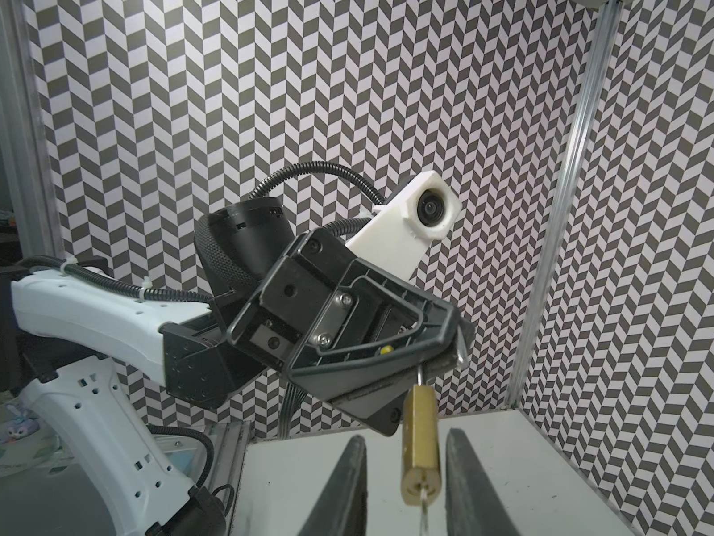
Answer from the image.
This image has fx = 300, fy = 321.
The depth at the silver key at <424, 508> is 7.4 cm.
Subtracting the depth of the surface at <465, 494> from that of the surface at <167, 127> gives 49.7 cm.
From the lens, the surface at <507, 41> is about 60.2 cm away.
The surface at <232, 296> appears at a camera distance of 24.3 cm.
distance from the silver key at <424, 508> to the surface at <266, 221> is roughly 19.6 cm
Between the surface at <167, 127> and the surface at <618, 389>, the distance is 96.0 cm.
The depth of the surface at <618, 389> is 53.6 cm.
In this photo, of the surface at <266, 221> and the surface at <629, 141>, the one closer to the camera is the surface at <266, 221>.
